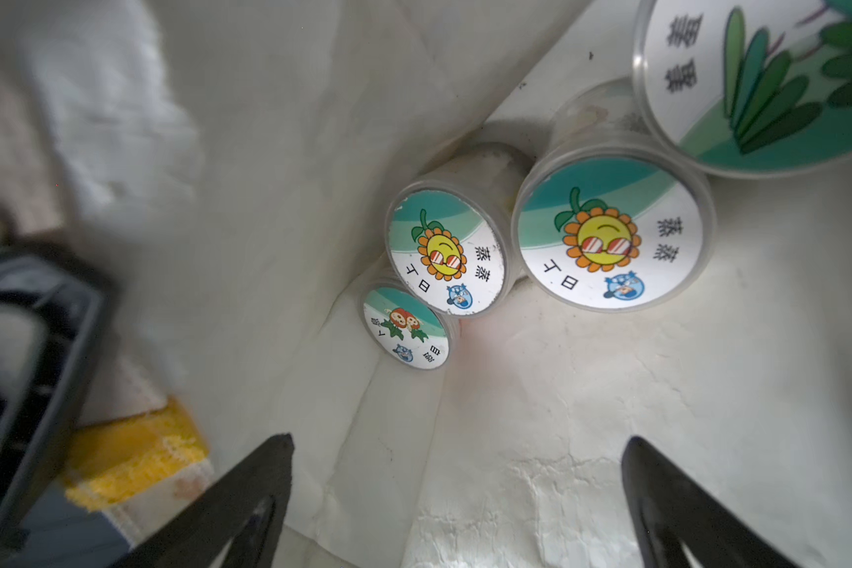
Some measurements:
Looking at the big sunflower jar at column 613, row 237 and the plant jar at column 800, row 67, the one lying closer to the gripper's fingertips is the big sunflower jar.
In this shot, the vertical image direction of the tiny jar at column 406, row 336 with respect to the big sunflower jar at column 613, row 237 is down.
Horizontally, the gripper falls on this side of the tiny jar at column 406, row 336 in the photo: right
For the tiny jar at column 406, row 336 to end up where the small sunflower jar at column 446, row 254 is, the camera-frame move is 3.3 centimeters to the right, 5.6 centimeters up and 6.4 centimeters back.
